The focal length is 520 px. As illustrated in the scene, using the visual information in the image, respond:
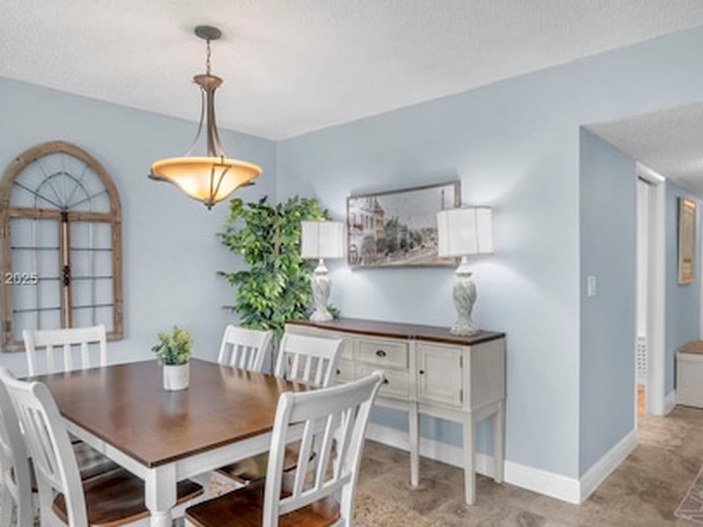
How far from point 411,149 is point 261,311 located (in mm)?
1681

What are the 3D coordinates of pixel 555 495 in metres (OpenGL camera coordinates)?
(1.16, -1.32, -2.85)

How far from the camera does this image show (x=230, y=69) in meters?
3.03

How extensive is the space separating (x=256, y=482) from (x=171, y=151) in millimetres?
2758

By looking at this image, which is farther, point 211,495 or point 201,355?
point 201,355

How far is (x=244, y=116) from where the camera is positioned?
3935 millimetres

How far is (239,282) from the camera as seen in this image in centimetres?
417

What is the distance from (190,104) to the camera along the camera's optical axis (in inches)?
146

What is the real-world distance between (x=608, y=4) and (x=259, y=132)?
112 inches

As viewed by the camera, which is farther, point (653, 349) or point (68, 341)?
point (653, 349)

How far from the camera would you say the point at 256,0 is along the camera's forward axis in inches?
88.9

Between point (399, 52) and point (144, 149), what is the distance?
6.76 feet

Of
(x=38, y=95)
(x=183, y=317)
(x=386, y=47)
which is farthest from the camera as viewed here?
(x=183, y=317)

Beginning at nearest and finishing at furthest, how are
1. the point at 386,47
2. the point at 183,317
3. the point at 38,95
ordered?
the point at 386,47 → the point at 38,95 → the point at 183,317

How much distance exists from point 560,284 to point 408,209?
1.16 meters

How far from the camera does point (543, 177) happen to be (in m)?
2.95

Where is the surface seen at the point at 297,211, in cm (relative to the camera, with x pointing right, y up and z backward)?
(-42, 40, -410)

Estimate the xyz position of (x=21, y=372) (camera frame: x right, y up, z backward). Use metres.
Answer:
(-2.05, -0.68, -3.28)

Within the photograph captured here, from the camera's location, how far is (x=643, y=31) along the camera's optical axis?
2.47 meters

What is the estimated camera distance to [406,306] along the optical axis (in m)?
3.68

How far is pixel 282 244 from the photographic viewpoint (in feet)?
13.4

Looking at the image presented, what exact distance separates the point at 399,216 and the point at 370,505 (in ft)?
6.14

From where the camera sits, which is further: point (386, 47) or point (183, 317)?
point (183, 317)
